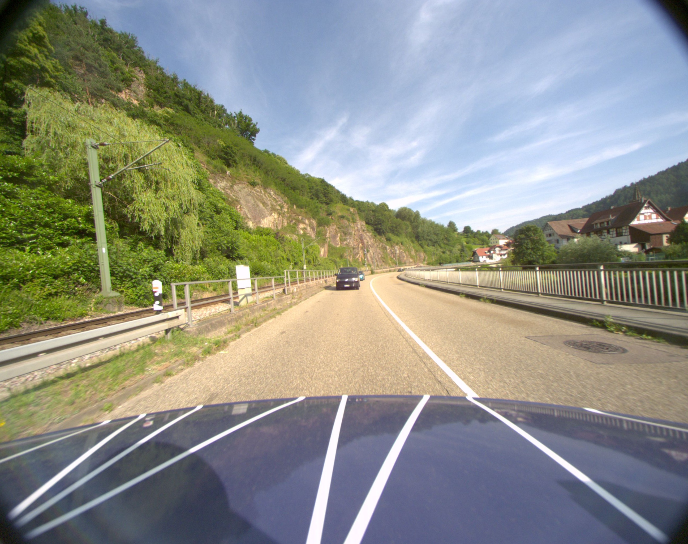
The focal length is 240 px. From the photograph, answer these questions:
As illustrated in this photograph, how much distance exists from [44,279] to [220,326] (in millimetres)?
7612

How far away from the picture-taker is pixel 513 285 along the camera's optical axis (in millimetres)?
10890

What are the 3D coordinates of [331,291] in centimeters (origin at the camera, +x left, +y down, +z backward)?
(116, 139, -2017)

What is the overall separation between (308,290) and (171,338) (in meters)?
13.0

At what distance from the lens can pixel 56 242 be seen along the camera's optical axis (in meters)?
10.8

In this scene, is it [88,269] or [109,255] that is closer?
[88,269]

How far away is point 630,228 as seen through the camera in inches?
2398

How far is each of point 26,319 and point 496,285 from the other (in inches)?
725

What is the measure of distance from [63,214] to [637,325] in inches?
817

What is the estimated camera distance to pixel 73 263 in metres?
9.63

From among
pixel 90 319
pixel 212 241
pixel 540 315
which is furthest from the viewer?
pixel 212 241

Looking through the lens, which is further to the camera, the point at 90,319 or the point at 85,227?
the point at 85,227

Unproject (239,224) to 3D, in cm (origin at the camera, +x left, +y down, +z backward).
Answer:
(1794, -848, -4078)

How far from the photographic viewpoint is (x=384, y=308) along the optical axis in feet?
34.0

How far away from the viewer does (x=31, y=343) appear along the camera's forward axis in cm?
603

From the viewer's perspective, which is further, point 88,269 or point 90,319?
point 88,269

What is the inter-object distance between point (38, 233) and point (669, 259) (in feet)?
250

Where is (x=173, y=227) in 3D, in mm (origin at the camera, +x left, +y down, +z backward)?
(13084, -3575, -18458)

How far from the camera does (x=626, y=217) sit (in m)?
63.0

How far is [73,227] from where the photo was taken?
37.7 ft

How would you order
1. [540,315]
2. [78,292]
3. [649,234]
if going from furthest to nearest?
1. [649,234]
2. [78,292]
3. [540,315]

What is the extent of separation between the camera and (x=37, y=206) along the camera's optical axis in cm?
1055

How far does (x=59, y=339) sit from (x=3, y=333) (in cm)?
203
